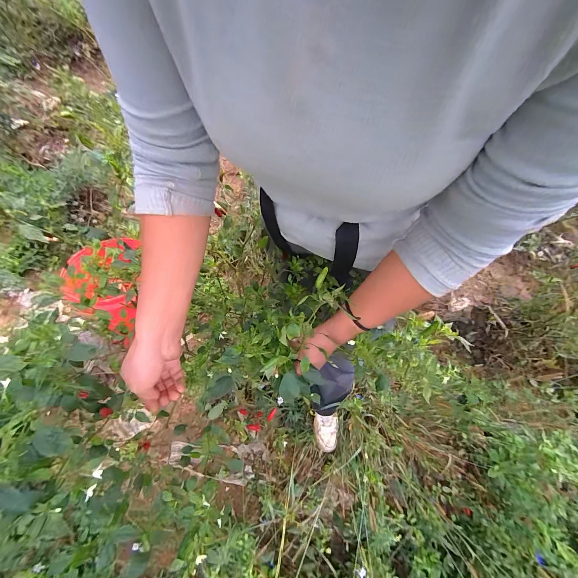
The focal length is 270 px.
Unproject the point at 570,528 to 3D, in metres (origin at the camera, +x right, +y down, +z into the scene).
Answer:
(0.968, 0.827, 0.923)

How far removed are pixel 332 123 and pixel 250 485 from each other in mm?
1127

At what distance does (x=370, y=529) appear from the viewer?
0.781 metres

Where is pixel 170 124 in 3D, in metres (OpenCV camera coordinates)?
(-0.114, -0.158, 0.258)

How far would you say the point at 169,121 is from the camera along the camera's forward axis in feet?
0.842

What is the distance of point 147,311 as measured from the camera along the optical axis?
317 mm

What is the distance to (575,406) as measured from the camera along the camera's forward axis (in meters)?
0.778

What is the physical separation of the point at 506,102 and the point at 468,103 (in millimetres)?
21

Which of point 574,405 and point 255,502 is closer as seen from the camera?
point 574,405

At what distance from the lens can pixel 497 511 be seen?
2.609 feet

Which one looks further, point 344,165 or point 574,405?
point 574,405

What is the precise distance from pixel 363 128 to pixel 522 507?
112.2 centimetres

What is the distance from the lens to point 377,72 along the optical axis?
15.2 centimetres

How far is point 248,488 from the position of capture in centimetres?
93.9

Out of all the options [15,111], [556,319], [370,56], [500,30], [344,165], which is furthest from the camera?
[15,111]

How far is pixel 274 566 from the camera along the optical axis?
883mm

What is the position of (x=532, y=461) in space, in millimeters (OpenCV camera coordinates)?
(694, 495, 768)

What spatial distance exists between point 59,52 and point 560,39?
107.37 inches

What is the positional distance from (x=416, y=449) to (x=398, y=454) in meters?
0.106

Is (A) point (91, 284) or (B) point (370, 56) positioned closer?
(B) point (370, 56)

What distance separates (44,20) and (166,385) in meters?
2.656

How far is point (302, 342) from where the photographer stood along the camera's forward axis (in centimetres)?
38.9

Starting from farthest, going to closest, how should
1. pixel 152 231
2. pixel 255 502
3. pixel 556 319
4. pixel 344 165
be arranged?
pixel 556 319 → pixel 255 502 → pixel 152 231 → pixel 344 165
